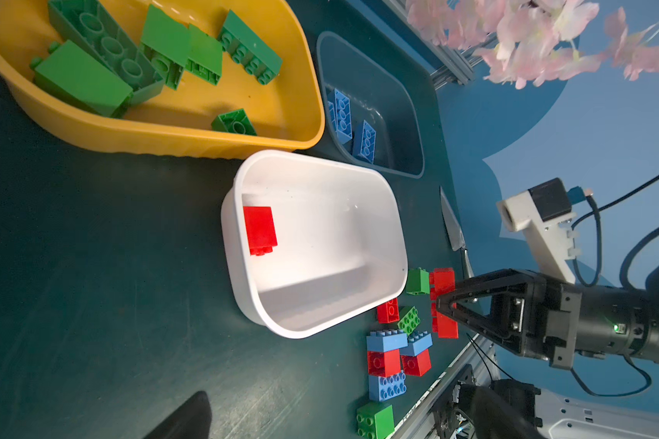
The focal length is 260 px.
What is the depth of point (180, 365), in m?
0.216
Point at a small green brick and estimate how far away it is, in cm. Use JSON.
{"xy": [232, 122], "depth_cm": 26.6}
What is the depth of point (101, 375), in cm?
18.1
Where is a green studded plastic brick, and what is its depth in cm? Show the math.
Position in the image: (250, 51)
Opposite edges: (234, 62), (258, 37)
Size in the image = √((258 − 234)² + (62 − 37)²) = 35 px
Physical size ≈ 3.6 cm
Depth = focal length × physical size / size in the image = 260 × 3.6 / 35 = 26.7 cm
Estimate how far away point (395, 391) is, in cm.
38.4
